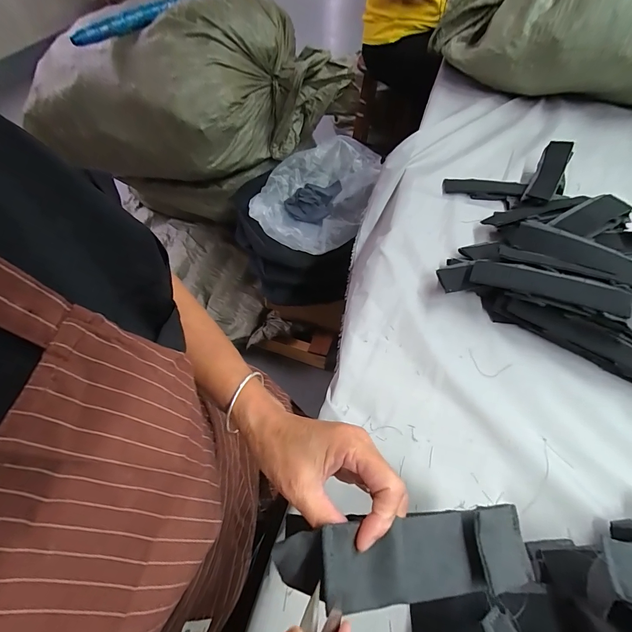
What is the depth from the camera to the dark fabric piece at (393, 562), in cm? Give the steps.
Edges: (279, 575), (524, 546)
Real span across the line of sight ≈ 16.0 cm
Apparent span = √((524 - 279)² + (575 - 546)²) = 247 px
Focal length ≈ 350 px
Depth = focal length · real span / apparent span = 350 · 16.0 / 247 = 22.7 cm
